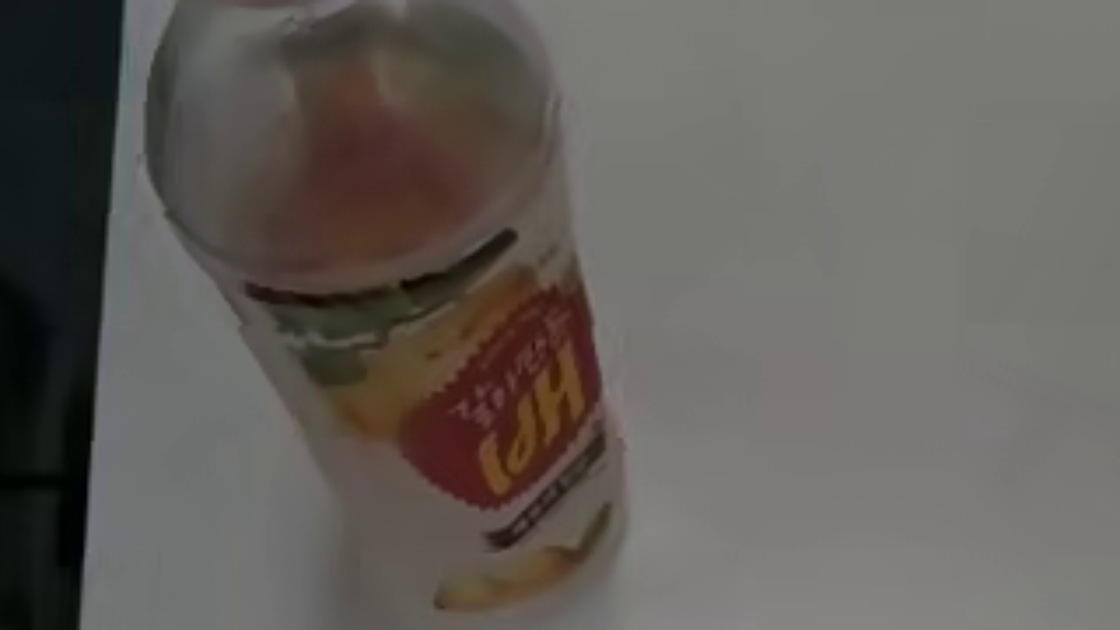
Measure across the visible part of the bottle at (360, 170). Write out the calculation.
Real size ≈ 6.2 cm
Edge pixels: (204, 266), (545, 59)
Apparent size = √((545 − 204)² + (266 − 59)²) = 399 px
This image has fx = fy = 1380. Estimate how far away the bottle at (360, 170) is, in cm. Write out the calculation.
Depth = focal length × real size ÷ apparent size = 1380 × 6.2 ÷ 399 = 21.4 cm
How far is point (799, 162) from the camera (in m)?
0.40
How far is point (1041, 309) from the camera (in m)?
0.37
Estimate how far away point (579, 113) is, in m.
0.41
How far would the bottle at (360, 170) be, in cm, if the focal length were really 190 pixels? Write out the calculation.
Depth = focal length × real size ÷ apparent size = 190 × 6.2 ÷ 399 = 3.0 cm
